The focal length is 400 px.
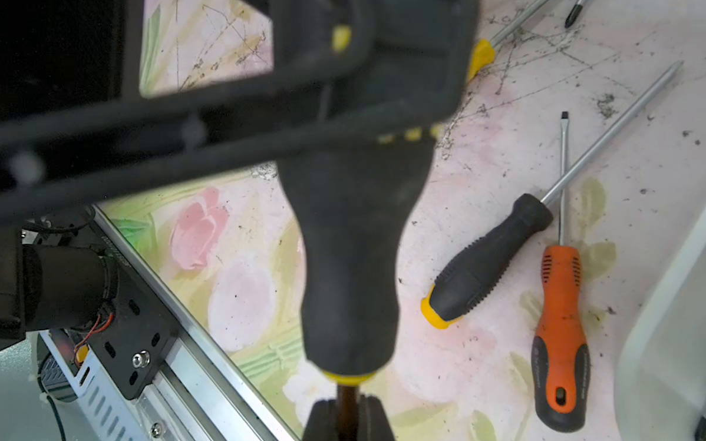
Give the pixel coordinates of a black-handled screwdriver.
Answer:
(352,245)

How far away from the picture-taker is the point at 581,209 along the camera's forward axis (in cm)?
22.6

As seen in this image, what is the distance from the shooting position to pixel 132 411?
32.5 cm

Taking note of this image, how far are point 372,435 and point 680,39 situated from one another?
0.256m

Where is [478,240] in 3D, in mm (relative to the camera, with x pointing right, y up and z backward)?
(71, -10, -229)

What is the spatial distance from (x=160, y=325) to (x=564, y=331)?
0.932ft

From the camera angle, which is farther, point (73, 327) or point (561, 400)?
point (73, 327)

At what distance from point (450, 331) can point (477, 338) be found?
0.60 inches

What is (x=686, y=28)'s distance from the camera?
215 mm

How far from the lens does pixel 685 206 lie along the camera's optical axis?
208 mm

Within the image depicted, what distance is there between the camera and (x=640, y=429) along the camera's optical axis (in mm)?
153

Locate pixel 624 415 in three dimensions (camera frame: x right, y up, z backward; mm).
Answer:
(100, -67, -154)

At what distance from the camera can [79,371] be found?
0.352 meters

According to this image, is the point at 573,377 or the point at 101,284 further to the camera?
the point at 101,284

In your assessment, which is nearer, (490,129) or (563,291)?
(563,291)

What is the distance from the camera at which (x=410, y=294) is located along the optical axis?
0.843 ft

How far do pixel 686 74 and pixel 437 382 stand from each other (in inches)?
8.26

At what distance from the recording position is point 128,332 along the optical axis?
0.328 metres
